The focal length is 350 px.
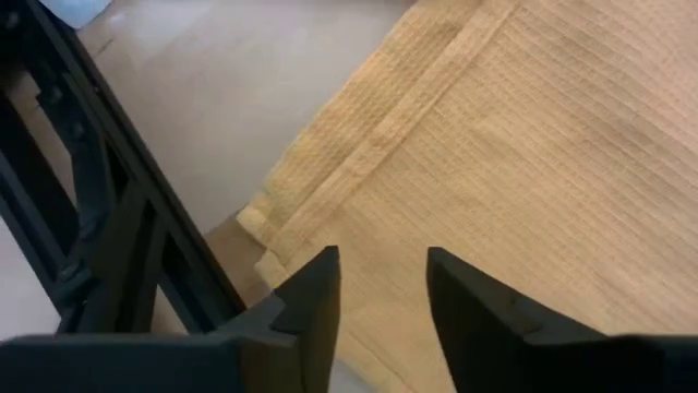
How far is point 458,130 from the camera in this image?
0.166m

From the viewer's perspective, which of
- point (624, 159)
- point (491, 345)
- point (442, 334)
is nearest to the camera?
point (491, 345)

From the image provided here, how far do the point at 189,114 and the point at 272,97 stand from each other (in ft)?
0.156

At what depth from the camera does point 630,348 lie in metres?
0.038

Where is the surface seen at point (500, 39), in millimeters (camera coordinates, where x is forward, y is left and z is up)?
(161, -68, 73)

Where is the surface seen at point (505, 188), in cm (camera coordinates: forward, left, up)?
(16.4, -7.1, 0.5)

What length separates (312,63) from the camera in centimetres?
17.6

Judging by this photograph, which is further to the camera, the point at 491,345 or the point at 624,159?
the point at 624,159

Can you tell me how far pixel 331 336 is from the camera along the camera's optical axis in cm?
8.8

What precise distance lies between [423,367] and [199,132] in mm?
168

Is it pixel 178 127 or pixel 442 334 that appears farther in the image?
pixel 178 127

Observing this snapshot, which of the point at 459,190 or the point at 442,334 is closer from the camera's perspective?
the point at 442,334

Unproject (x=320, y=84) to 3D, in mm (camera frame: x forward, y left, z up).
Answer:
(176, 16, 57)

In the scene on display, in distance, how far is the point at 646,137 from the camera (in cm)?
15.2

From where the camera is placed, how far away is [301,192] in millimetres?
180

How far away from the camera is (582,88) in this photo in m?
0.156

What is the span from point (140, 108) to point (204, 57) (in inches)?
1.85

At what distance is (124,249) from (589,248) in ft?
0.653

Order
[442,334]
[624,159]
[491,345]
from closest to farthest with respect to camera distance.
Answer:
1. [491,345]
2. [442,334]
3. [624,159]

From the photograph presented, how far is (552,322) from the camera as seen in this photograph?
0.062 metres

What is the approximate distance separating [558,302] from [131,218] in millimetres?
195

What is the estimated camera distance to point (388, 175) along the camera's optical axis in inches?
6.79

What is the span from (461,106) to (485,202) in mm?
46
